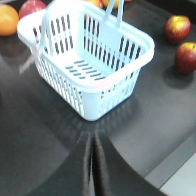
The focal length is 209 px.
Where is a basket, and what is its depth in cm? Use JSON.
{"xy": [105, 99], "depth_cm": 42.0}
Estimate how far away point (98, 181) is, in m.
0.081
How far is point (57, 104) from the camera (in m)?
0.503
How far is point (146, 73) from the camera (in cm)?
57.8
